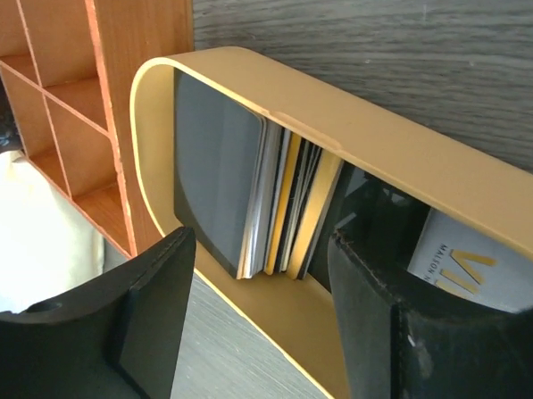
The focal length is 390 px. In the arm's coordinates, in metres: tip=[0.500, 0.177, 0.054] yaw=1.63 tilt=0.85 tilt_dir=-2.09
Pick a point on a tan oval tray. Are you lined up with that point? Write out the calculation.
Tan oval tray: at (498, 198)
Going straight down, the gripper lands at: (285, 221)
Offset right in the image ~ 0.073 m
Offset up in the image ~ 0.040 m
Image right, in the arm's axes = (cos(yaw), sin(yaw)) = (cos(1.63), sin(1.63)) = (-0.059, 0.998)
Image up, in the arm's axes = (-sin(yaw), cos(yaw)) = (-0.998, -0.059)
Move = offset right * image right + offset up * image up = 0.073 * (-0.059, 0.998) + 0.040 * (-0.998, -0.059) = (-0.044, 0.070) m
Target = tip + move = (0.500, 0.177) + (-0.044, 0.070) = (0.456, 0.247) m
Length of the move = sqrt((-0.044)**2 + 0.070**2) = 0.083 m
Lined up (within 0.02 m)? 0.083 >= 0.02, so no
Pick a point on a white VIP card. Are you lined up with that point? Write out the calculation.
White VIP card: at (462, 261)
Going straight down, the gripper lands at: (285, 221)
Offset right in the image ~ 0.066 m
Offset up in the image ~ 0.011 m (measured parallel to the ground, though from here the point appears below the landing spot)
Image right, in the arm's axes = (cos(yaw), sin(yaw)) = (cos(1.63), sin(1.63)) = (-0.059, 0.998)
Image up, in the arm's axes = (-sin(yaw), cos(yaw)) = (-0.998, -0.059)
Move = offset right * image right + offset up * image up = 0.066 * (-0.059, 0.998) + 0.011 * (-0.998, -0.059) = (-0.015, 0.065) m
Target = tip + move = (0.500, 0.177) + (-0.015, 0.065) = (0.485, 0.242) m
Length of the move = sqrt((-0.015)**2 + 0.065**2) = 0.067 m
Lined up (within 0.02 m)? 0.067 >= 0.02, so no
